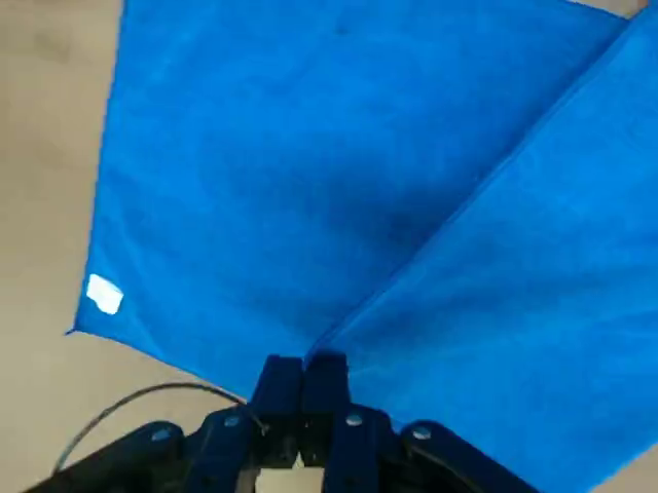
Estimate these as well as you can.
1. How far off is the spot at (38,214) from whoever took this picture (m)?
Depth: 0.331 m.
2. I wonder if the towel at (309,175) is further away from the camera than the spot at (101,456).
yep
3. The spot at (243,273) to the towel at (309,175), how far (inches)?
Approximately 3.7 in.
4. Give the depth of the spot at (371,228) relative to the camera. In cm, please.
It's about 27.7 cm away.
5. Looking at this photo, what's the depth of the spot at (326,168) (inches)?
Maybe 10.7 in.
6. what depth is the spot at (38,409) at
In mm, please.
Roughly 402 mm from the viewpoint.
